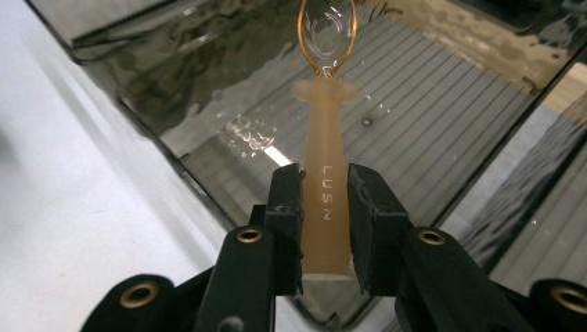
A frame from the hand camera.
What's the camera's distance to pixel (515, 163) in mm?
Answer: ~207 mm
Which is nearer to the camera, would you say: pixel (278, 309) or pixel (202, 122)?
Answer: pixel (278, 309)
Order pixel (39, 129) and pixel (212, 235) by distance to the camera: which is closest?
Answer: pixel (212, 235)
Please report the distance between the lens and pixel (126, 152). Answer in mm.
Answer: ~226 mm
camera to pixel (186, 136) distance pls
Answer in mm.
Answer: ~210 mm
